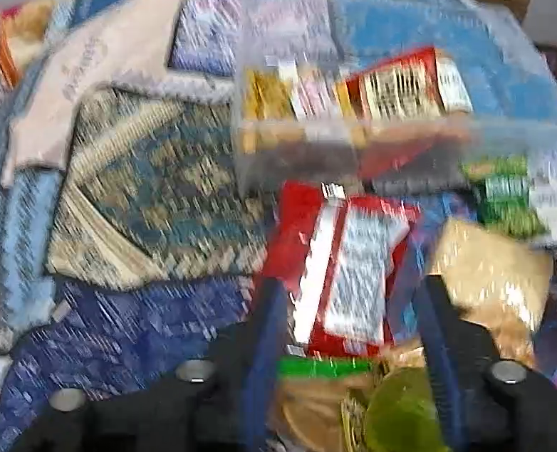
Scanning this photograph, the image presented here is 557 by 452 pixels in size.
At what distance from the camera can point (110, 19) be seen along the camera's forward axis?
0.43 m

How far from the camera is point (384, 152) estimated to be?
0.964ft

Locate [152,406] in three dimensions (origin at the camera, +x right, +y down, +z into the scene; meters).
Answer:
(-0.025, 0.034, 0.076)

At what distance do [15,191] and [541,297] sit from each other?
37.4 centimetres

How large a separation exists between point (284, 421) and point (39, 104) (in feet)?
1.16

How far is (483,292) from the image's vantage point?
0.747 ft

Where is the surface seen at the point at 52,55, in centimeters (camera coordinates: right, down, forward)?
(-26.8, -18.2, 42.8)

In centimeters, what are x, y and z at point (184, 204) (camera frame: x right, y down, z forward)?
(-6.8, -1.4, 31.0)

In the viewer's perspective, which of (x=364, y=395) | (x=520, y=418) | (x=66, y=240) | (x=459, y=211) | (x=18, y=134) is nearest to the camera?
(x=520, y=418)

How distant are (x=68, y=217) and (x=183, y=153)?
0.11 meters

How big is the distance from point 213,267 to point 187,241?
29mm

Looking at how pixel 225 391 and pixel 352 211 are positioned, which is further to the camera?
pixel 352 211

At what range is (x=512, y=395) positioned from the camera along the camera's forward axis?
68mm

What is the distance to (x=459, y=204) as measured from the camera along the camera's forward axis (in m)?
0.31

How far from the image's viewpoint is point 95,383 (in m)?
0.22

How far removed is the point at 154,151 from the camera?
13.66 inches

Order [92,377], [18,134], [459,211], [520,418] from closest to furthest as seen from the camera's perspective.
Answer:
[520,418]
[92,377]
[459,211]
[18,134]

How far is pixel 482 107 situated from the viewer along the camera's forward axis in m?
0.37

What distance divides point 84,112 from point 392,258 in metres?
0.27

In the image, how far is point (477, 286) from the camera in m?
0.23

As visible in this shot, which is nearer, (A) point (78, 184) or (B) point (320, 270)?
(B) point (320, 270)

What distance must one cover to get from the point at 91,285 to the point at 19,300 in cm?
6.3

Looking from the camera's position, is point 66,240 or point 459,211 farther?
point 459,211
